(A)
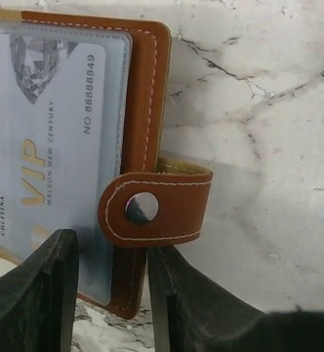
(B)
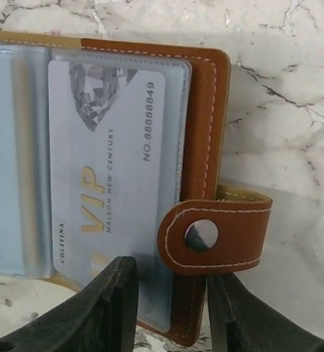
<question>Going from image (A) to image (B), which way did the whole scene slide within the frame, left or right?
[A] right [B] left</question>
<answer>[A] right</answer>
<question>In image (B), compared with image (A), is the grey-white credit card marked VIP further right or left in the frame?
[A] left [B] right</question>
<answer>[B] right</answer>
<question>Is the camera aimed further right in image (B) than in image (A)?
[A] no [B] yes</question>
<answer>[A] no</answer>
